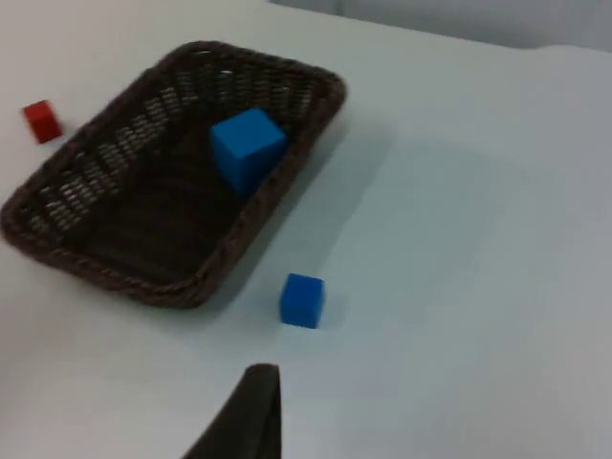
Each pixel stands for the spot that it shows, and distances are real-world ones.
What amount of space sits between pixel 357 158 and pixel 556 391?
28.7 centimetres

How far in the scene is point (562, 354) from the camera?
43.3cm

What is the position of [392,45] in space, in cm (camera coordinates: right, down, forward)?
(10.8, -24.8, 72.3)

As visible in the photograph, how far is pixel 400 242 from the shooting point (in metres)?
0.51

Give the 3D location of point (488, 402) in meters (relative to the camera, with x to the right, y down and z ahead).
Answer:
(0.128, 0.110, 0.411)

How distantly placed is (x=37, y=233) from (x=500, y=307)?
0.37m

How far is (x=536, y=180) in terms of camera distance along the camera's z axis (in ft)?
1.83

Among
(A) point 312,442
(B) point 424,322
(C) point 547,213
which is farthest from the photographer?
(C) point 547,213

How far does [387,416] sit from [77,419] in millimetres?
218

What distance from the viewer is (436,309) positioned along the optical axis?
46.4cm

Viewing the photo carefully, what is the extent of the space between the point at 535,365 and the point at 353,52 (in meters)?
0.45

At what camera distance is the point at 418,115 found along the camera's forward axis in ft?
2.07

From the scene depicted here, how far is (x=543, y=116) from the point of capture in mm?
620

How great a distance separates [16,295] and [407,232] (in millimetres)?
337

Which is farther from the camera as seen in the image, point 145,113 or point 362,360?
point 145,113

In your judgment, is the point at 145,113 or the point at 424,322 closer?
the point at 424,322

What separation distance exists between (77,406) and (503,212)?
38.8 centimetres

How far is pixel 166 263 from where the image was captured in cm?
49.2

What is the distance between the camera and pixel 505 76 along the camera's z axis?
0.67 m

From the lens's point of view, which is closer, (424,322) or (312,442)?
(312,442)

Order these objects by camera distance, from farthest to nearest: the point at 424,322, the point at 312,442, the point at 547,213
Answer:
1. the point at 547,213
2. the point at 424,322
3. the point at 312,442

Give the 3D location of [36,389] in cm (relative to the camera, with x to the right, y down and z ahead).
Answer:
(-19.7, 10.6, 43.2)

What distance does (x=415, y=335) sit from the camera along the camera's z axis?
44.9 centimetres
